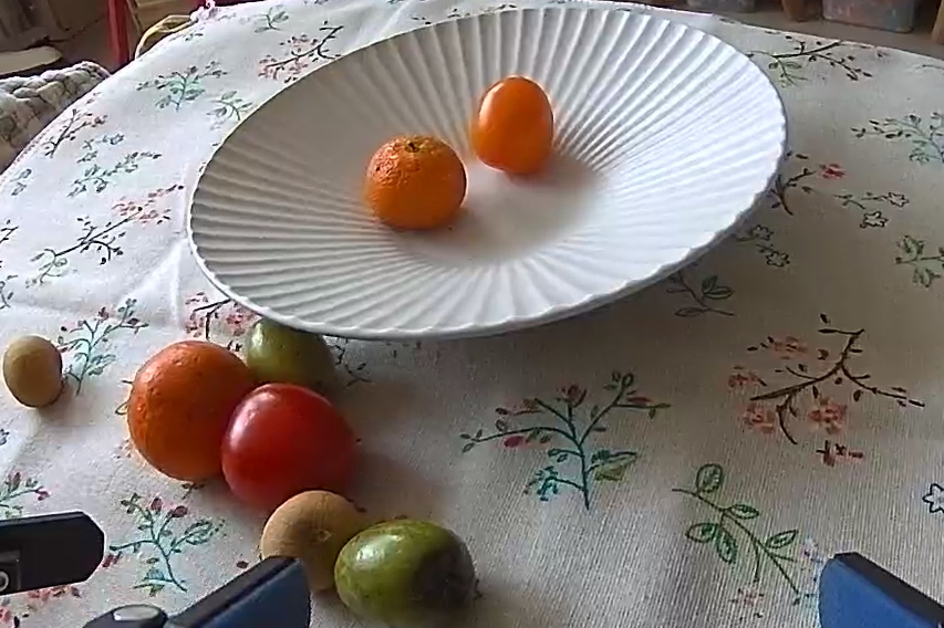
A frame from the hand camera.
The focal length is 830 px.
In image terms, the vertical direction the white ribbed plate at (x=671, y=127) must move to reach the green oval fruit at (x=406, y=576) is down.
Left/right direction to push the smooth orange fruit at (x=413, y=187) to the white ribbed plate at (x=671, y=127): right.
direction to move the green oval fruit at (x=406, y=576) to reach the white ribbed plate at (x=671, y=127), left or right: right
Distance to the camera of the green oval fruit at (x=406, y=576), compared with the smooth orange fruit at (x=413, y=187): closer.
The answer for where the smooth orange fruit at (x=413, y=187) is vertically in the image relative to the green oval fruit at (x=406, y=576) is up.
Against the white ribbed plate at (x=671, y=127), in depth from the camera, the green oval fruit at (x=406, y=576) is closer.
